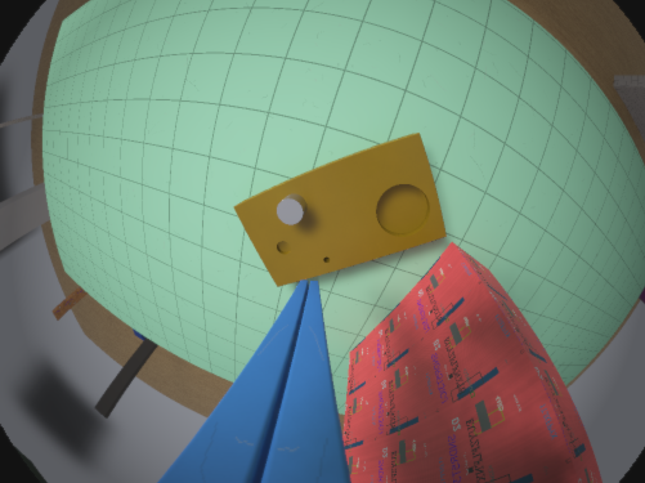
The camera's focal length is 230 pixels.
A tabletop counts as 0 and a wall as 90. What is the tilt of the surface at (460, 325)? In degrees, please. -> Approximately 90°
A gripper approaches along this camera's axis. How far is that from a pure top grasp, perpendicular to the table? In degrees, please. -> Approximately 26°
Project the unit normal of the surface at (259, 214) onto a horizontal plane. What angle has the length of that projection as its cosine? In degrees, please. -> Approximately 90°
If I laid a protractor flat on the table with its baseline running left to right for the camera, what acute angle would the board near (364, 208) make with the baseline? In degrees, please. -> Approximately 23°
